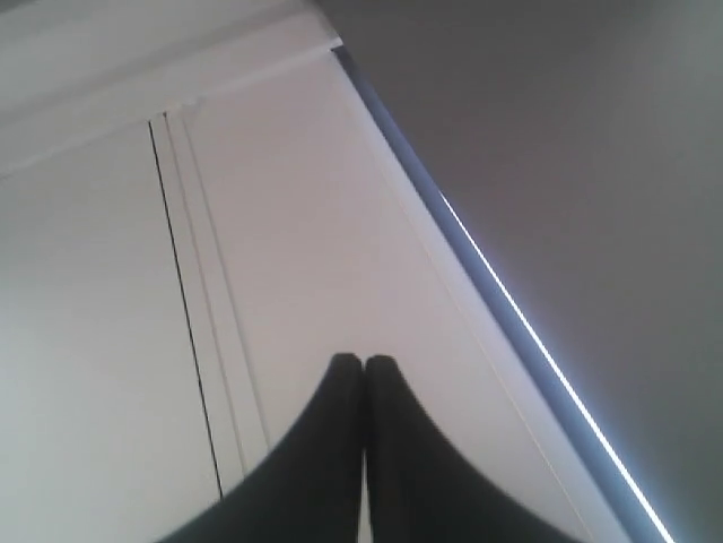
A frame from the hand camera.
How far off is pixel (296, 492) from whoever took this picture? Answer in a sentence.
The depth is 6.8 cm.

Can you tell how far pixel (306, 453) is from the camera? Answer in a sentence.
It's about 7.7 cm away.

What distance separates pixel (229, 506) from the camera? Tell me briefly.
About 6.3 cm from the camera.

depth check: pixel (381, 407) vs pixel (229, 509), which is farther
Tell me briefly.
Pixel (381, 407).

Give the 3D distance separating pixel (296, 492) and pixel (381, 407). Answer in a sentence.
The distance is about 2.8 cm.

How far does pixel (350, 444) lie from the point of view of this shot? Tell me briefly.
Somewhere near 8.7 cm.

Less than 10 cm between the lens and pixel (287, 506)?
Yes

